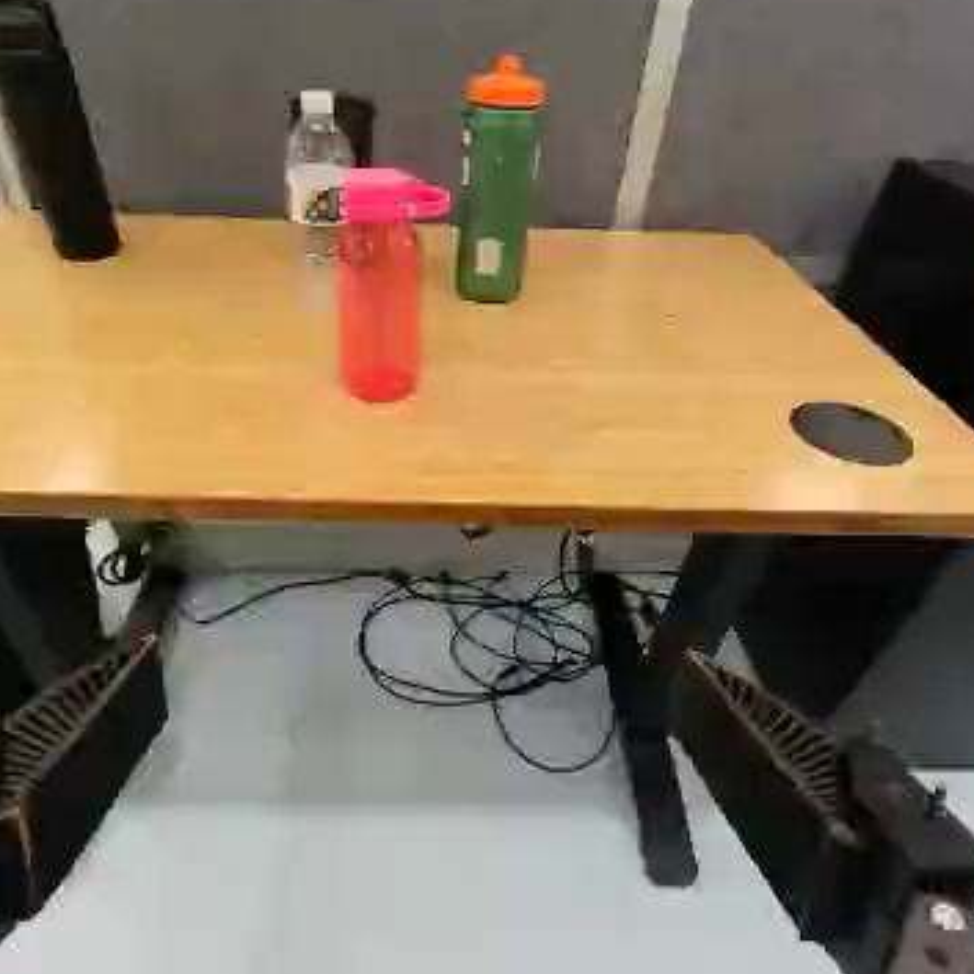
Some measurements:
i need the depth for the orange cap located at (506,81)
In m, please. Its depth is about 0.596 metres.
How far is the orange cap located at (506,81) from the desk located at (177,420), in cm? It's about 42.4 centimetres.
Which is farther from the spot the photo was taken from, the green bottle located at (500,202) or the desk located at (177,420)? The green bottle sits farther back.
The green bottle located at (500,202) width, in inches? About 2.8 inches.
